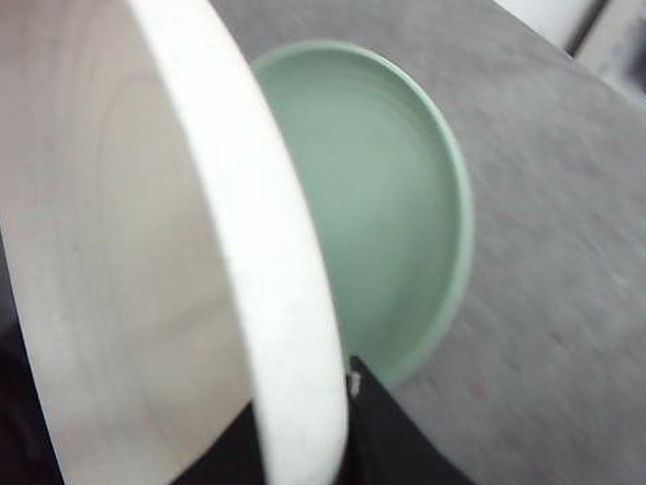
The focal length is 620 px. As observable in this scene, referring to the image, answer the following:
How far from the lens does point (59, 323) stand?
226mm

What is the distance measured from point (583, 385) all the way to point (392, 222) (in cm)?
21.6

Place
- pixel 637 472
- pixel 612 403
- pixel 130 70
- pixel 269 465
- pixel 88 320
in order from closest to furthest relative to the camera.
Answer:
pixel 269 465 → pixel 130 70 → pixel 88 320 → pixel 637 472 → pixel 612 403

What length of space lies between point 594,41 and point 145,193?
137.8cm

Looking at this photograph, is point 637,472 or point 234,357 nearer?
point 234,357

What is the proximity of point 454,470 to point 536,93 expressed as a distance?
0.686 meters

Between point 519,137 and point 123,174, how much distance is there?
21.05 inches

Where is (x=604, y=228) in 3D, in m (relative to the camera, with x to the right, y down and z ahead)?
(0.258, -0.013, 0.572)

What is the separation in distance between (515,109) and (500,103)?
1.8 centimetres

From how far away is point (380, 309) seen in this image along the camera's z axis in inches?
13.54

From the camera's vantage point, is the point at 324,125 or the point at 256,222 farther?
the point at 324,125

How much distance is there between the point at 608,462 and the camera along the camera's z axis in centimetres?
41.5

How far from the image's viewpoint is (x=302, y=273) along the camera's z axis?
0.265 ft

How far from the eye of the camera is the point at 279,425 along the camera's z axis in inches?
3.09

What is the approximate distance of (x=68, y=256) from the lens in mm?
217

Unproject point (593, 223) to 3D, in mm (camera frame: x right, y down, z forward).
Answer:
(249, -18, 574)

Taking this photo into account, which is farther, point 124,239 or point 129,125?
point 124,239

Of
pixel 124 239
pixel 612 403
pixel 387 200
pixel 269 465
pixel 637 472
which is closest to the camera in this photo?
pixel 269 465

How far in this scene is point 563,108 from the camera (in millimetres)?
695

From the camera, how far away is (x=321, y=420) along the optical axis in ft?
0.270

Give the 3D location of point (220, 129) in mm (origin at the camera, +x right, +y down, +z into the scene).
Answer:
(-13, -14, 78)

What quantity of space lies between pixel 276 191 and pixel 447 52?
0.687 metres

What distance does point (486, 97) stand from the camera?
67.2 centimetres
